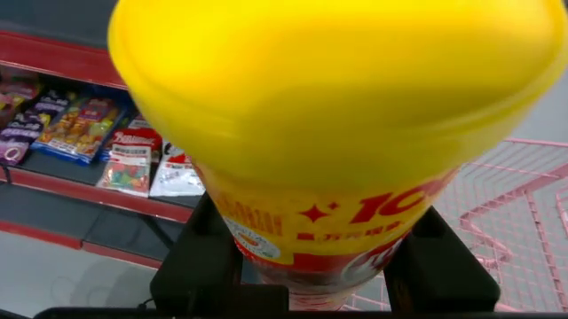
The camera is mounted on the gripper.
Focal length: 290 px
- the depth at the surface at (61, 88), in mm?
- roughly 828 mm
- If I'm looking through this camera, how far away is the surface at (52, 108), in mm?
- roughly 786 mm
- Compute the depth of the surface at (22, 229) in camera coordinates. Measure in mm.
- roughly 1035 mm
